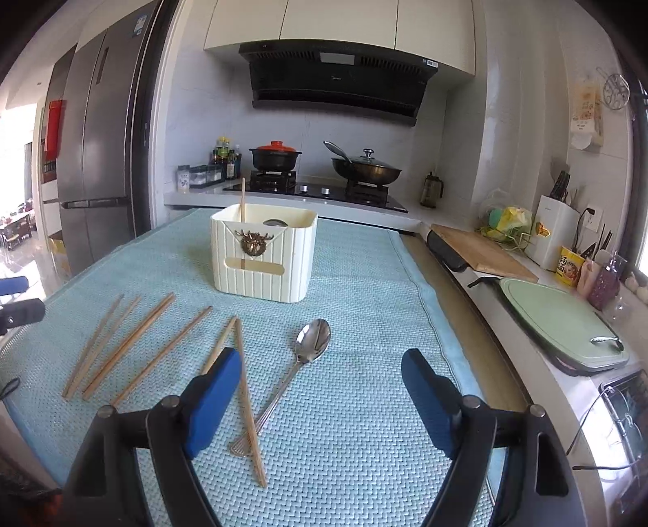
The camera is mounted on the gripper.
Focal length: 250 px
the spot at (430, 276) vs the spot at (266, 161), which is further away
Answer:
the spot at (266, 161)
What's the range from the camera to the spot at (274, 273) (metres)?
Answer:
0.375 m
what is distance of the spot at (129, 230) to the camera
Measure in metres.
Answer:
0.879 m
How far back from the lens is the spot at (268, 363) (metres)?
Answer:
0.276 m
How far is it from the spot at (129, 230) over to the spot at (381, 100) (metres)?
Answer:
1.357 m
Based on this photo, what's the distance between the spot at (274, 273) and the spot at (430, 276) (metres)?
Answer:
0.383 m
